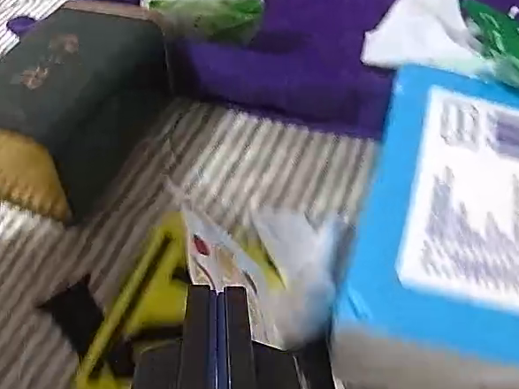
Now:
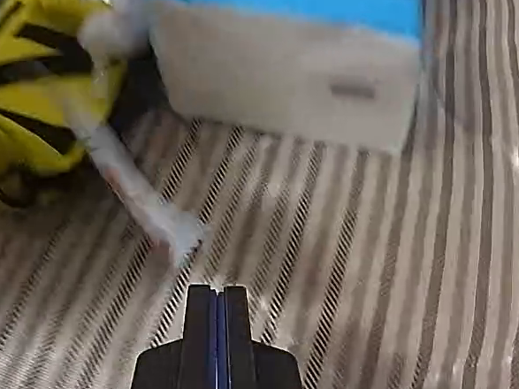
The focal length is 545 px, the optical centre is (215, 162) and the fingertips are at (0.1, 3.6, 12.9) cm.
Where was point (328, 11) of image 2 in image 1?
[502, 350]
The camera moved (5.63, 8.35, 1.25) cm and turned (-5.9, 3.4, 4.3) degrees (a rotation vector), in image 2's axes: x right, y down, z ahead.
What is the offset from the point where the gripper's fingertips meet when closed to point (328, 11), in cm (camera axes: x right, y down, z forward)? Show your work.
Match in image 1: (502, 350)
Lens distortion: too large to triangulate
Estimated depth ≈ 15.3 cm
Right of the camera ≈ 3.3 cm
Down from the camera ≈ -4.4 cm
From the fingertips = (right, down, depth) − fingertips = (3.3, -4.4, 15.3) − (0.1, 3.6, 12.9) = (3.2, -8.0, 2.4) cm
Between the fingers? no
